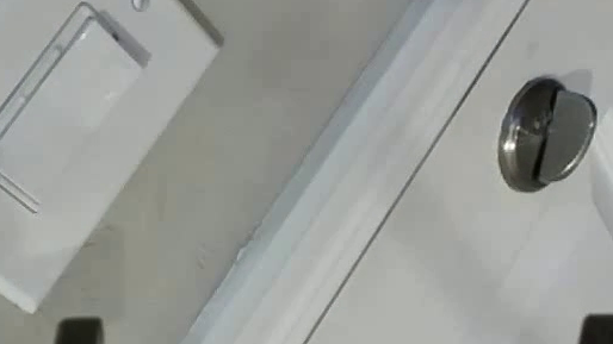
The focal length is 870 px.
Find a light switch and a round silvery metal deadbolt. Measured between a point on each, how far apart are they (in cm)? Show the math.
Light switch: pixel (51, 116), depth: about 29.4 cm
Round silvery metal deadbolt: pixel (550, 116), depth: about 46.8 cm
Difference in the image plane: about 24.2 cm
Depth difference = 46.8 - 29.4 = 17.4 cm
Total distance = sqrt(difference in the image plane^2 + depth difference^2) = sqrt(24.2^2 + 17.4^2) = 29.8 cm
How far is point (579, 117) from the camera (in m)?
0.460
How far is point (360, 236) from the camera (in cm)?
39.9
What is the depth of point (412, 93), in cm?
38.8
